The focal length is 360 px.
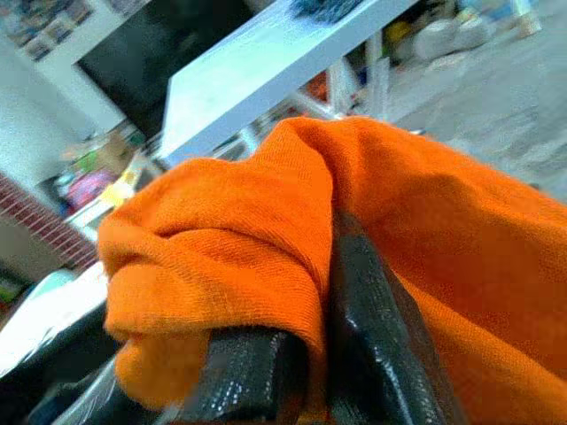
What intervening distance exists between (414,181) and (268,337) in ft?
0.220

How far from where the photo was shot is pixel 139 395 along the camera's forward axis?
8.4 cm

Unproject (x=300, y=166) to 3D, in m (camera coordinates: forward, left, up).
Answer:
(0.088, -0.005, 0.010)

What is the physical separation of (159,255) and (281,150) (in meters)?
0.041

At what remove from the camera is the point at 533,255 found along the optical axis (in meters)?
0.091

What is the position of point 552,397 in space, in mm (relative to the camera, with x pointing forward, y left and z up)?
(70, -52, -36)

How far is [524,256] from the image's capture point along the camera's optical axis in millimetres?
92

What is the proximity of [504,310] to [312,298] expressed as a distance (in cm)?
5.8

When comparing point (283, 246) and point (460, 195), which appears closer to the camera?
point (283, 246)

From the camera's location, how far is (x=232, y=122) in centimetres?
65.8

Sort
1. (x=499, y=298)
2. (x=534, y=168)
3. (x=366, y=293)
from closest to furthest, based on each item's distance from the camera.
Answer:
1. (x=366, y=293)
2. (x=499, y=298)
3. (x=534, y=168)

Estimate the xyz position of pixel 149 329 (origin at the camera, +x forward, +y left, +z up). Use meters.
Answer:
(0.064, 0.023, -0.021)

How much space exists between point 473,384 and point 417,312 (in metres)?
0.026

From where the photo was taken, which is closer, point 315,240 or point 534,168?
point 315,240

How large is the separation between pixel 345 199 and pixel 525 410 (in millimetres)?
58

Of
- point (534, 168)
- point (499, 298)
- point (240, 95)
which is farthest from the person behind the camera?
point (534, 168)

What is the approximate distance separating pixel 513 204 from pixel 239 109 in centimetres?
59.0

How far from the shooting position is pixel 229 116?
65.2cm

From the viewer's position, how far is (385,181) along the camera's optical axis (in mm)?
103

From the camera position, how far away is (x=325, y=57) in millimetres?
633

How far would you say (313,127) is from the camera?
0.334ft

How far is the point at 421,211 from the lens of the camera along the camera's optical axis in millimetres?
101

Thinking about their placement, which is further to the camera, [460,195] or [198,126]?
[198,126]
